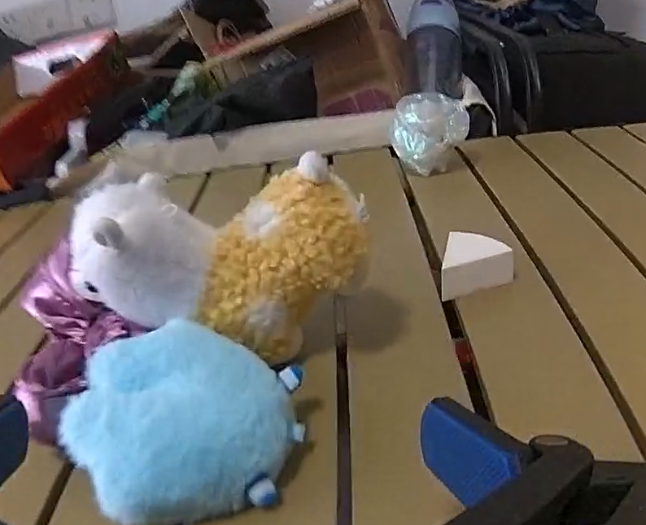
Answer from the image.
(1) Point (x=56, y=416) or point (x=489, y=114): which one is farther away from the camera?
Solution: point (x=489, y=114)
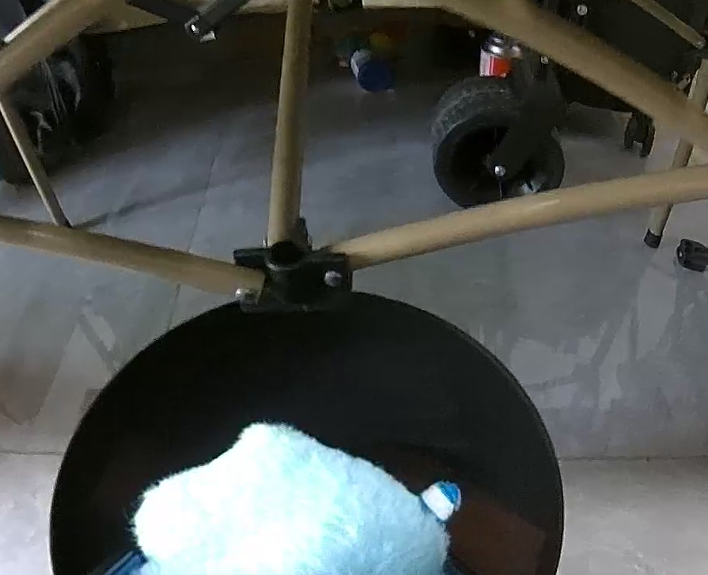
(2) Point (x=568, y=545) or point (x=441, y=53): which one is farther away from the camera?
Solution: point (x=441, y=53)
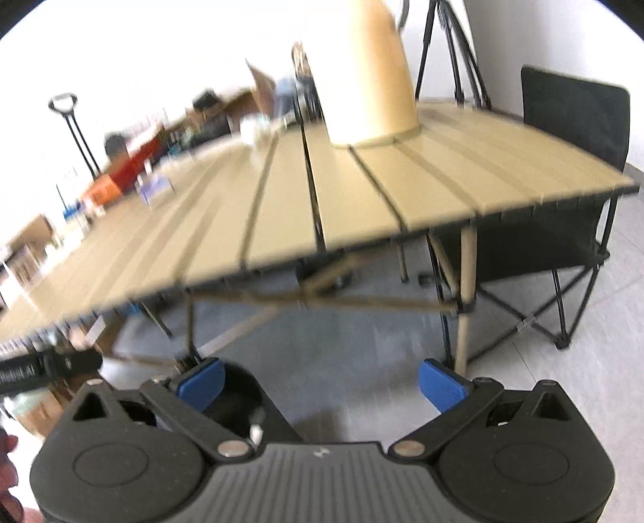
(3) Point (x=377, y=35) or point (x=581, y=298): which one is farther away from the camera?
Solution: point (x=581, y=298)
